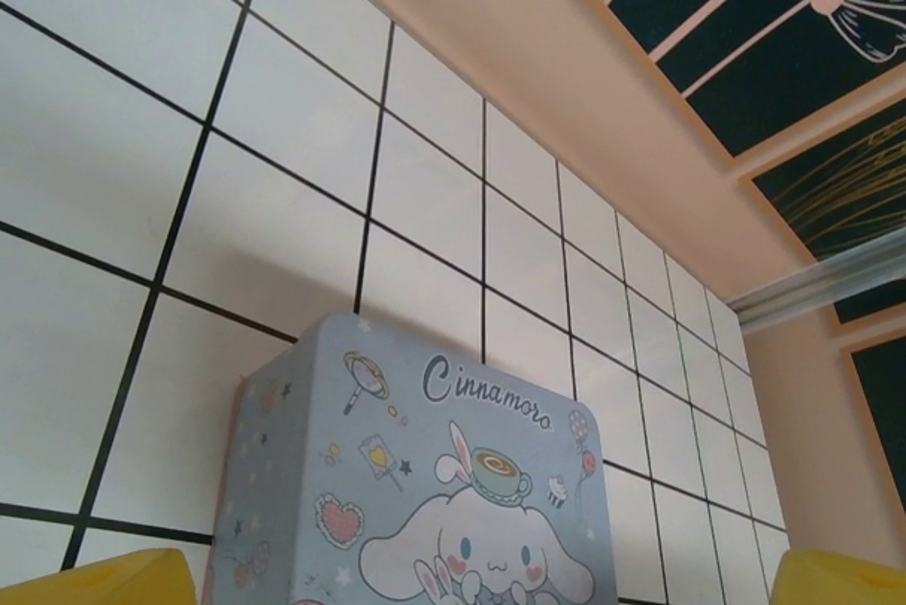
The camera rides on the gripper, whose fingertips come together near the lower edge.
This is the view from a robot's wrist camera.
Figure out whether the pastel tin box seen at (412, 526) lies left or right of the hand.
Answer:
left
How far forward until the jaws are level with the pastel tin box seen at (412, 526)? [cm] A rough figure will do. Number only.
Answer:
10
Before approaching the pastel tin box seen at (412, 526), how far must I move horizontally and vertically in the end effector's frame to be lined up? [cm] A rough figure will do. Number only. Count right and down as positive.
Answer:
-2, 8
